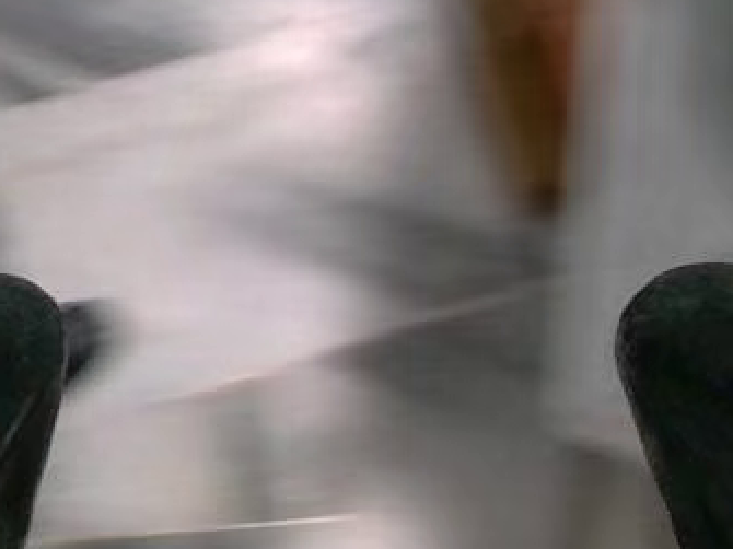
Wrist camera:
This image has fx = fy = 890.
**Tell me the distance between the spot at x=287, y=431 and the spot at x=73, y=130.
Options: 10.0 in | 14.1 in**
14.1 in

**what depth is the spot at x=451, y=213 at
Options: 19.7 in | 33.6 in**
33.6 in

**Which of these two is further from the camera: the spot at x=287, y=431, the spot at x=7, y=519?
Options: the spot at x=287, y=431 | the spot at x=7, y=519**
the spot at x=287, y=431

**I'd like the distance from the camera to the spot at x=73, y=130.
Options: 32.7 in | 14.9 in | 71.7 in | 6.8 in**
32.7 in

**Estimate depth: the spot at x=106, y=296.
Options: 16.9 in | 30.9 in**
30.9 in

